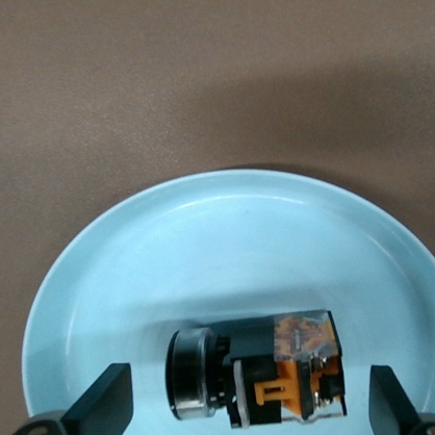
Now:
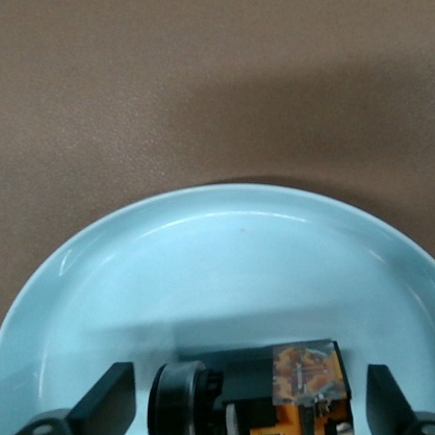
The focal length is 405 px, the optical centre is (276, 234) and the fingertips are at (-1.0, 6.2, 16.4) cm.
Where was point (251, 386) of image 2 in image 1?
[255, 346]
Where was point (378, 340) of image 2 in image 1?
[368, 311]
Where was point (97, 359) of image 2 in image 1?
[117, 330]
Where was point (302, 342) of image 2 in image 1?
[300, 312]
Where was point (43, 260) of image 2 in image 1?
[70, 240]
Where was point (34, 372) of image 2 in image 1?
[62, 345]
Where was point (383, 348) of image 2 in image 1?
[373, 318]
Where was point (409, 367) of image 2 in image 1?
[396, 335]
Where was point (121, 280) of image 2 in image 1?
[138, 257]
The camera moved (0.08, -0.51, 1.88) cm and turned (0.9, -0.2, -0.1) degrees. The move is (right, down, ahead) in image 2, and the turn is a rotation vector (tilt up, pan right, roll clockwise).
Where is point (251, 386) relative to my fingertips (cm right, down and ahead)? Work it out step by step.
Same point in image 1: (255, 346)
Lens distortion: small
Corrected for the turn = (255, 346) rotated by (-0.9, 0.2, 0.1) degrees = (256, 353)
Parallax in y = 353 − 386 = -33 px
Pixels from centre = 353 − 234 = 119 px
Depth = (focal length × move down − pixels from centre × move ahead) / parallax = (405 × (-0.51) − 119 × 1.88) / (-33) = (-206.55 − 223.72) / (-33) = -430.27 / (-33) = 13.0 cm
Right of the camera = (x − centre x) × depth / focal length = (251 − 276) × 13.0 / 405 = -0.8 cm
Down from the camera = (y − centre y) × depth / focal length = (386 − 234) × 13.0 / 405 = 4.9 cm
Offset = (right, down, depth) − fingertips = (-0.8, 4.9, 13.0) − (-1.0, 6.2, 16.4) = (0.2, -1.3, -3.4) cm
Would the fingertips close on that exact spot? maybe
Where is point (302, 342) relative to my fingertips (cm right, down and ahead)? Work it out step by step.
Same point in image 1: (300, 312)
Lens distortion: small
Corrected for the turn = (300, 312) rotated by (-0.9, 0.2, 0.1) degrees = (301, 319)
Parallax in y = 319 − 342 = -23 px
Pixels from centre = 319 − 234 = 85 px
Depth = (focal length × move down − pixels from centre × move ahead) / parallax = (405 × (-0.51) − 85 × 1.88) / (-23) = (-206.55 − 159.8) / (-23) = -366.35 / (-23) = 15.9 cm
Right of the camera = (x − centre x) × depth / focal length = (302 − 276) × 15.9 / 405 = 1.0 cm
Down from the camera = (y − centre y) × depth / focal length = (342 − 234) × 15.9 / 405 = 4.2 cm
Offset = (right, down, depth) − fingertips = (1.0, 4.2, 15.9) − (-1.0, 6.2, 16.4) = (2.0, -2.0, -0.5) cm
Would the fingertips close on that exact spot? no
